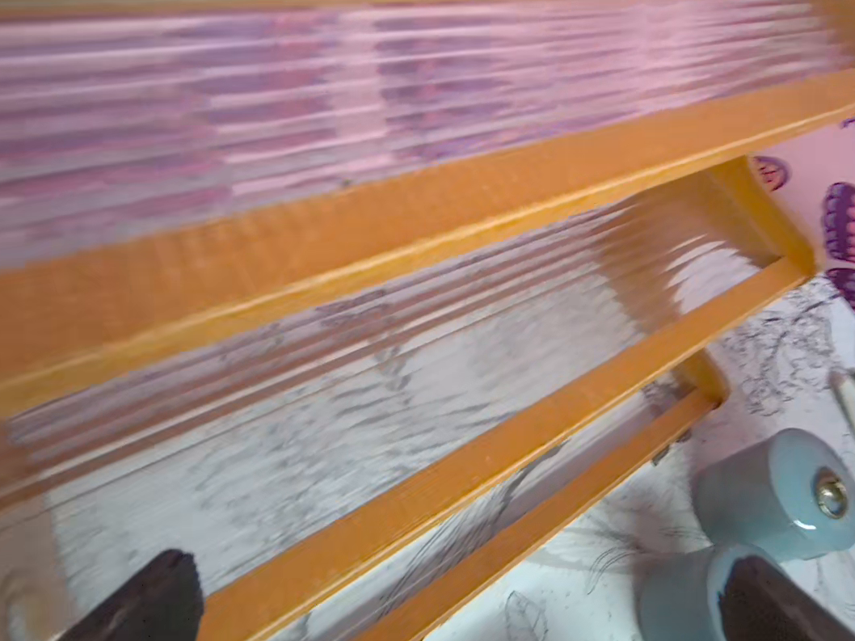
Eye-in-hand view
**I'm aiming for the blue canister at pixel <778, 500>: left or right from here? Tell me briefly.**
Right, judging by the image.

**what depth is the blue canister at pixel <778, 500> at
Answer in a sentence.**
Its depth is about 0.374m.

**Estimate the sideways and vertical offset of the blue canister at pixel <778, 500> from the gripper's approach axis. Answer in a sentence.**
You'd move 0.217m right and 0.210m down.

